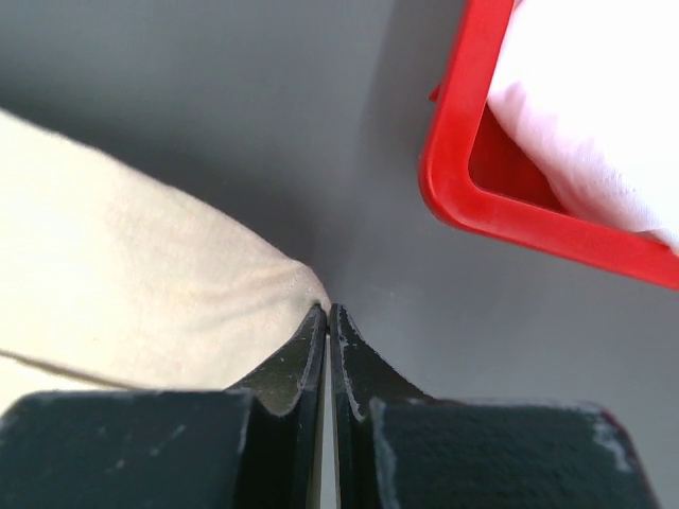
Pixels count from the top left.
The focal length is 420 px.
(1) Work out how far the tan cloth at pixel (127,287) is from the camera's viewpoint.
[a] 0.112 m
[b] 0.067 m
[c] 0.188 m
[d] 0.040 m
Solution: [c]
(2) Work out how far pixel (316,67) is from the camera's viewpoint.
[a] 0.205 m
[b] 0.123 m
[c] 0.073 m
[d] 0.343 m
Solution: [a]
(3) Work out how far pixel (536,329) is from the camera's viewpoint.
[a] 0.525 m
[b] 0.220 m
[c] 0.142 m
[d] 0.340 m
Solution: [b]
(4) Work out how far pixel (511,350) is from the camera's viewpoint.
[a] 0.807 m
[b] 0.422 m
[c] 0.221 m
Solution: [c]
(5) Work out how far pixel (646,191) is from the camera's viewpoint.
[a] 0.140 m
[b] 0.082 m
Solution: [a]
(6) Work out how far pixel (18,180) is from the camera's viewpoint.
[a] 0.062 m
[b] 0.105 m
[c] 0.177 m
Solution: [c]
